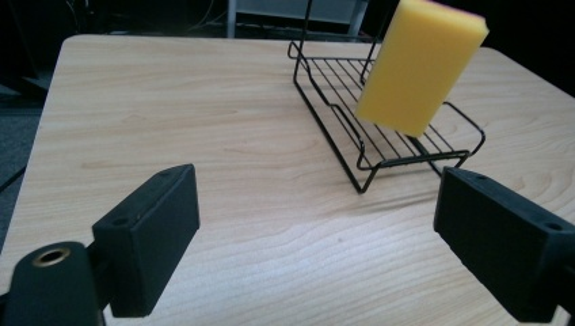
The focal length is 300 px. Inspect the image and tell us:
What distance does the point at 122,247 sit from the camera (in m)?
0.062

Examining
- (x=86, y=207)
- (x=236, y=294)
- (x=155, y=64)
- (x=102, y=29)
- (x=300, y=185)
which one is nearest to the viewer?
(x=236, y=294)

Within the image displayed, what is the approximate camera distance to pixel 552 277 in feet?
0.206

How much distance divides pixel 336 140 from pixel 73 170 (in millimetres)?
245

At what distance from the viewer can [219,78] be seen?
1.197 feet

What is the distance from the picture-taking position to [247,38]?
77.10 inches

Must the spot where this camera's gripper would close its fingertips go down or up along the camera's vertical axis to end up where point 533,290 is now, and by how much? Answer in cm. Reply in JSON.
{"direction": "down", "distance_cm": 2.0}

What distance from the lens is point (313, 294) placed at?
20.4cm

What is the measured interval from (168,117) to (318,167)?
0.522 ft

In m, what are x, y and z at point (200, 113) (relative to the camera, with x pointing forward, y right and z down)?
(0.312, -0.093, -0.053)

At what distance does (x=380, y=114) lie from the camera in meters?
0.285

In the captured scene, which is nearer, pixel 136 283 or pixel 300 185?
pixel 136 283

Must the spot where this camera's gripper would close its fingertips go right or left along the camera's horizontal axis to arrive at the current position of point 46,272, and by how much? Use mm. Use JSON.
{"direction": "left", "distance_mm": 54}

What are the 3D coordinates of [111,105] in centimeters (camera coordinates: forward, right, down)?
(29.5, -17.7, -5.8)

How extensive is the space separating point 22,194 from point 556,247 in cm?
29.2

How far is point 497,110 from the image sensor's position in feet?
1.465

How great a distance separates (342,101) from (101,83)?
0.280 meters

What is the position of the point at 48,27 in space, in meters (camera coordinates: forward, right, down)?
(1.155, -0.947, -0.535)

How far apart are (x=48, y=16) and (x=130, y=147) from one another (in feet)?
4.261

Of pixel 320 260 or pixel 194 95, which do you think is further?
pixel 194 95

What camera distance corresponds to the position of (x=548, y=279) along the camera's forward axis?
6.3cm

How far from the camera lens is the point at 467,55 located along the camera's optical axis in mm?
232

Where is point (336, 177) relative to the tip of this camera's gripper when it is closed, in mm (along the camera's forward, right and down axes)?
(172, 38, 6)

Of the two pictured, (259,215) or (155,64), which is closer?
(259,215)

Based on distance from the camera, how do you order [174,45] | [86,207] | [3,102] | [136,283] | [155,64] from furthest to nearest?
1. [3,102]
2. [174,45]
3. [155,64]
4. [86,207]
5. [136,283]

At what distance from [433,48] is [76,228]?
0.982 ft

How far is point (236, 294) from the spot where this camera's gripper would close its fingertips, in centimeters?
12.1
